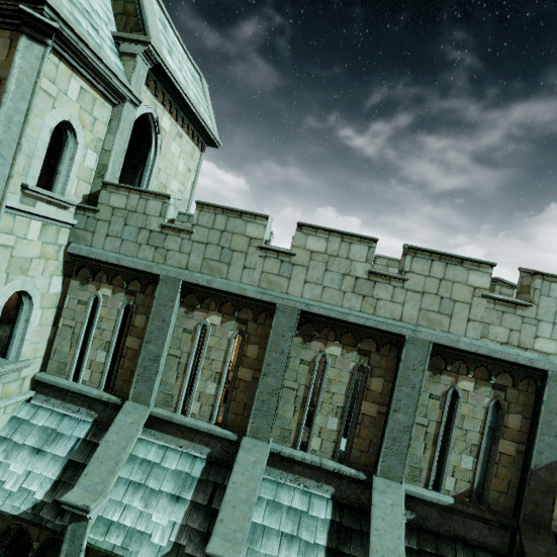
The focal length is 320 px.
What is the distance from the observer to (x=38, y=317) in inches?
346

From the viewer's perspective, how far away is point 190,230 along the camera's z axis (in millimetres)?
8546

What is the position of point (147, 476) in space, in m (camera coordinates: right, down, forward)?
(-3.15, 4.75, 8.01)

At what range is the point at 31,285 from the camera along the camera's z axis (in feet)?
27.2

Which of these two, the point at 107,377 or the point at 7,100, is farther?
the point at 107,377

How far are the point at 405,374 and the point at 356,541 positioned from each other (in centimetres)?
380

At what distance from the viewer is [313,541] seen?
7.39 m

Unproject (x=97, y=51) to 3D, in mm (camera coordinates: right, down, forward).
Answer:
(-4424, -5577, 7749)

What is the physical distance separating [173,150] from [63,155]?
17.6 feet

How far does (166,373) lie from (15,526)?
4547 millimetres

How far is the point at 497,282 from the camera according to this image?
33.5ft

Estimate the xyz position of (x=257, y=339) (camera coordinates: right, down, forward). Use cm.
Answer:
(-54, 156, 847)

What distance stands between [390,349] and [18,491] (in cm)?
930

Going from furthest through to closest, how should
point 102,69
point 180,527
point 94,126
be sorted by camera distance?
point 94,126, point 102,69, point 180,527

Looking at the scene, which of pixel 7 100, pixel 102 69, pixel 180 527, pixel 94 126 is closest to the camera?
pixel 7 100

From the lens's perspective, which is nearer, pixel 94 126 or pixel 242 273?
pixel 242 273

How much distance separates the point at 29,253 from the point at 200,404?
5.69m

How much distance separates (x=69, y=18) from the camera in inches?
269

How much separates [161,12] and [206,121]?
3.90m

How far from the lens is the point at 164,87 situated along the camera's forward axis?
11.4 metres

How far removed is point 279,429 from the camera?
8.31m

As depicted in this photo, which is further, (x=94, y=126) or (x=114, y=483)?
(x=94, y=126)

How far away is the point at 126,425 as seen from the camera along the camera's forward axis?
8.19 metres
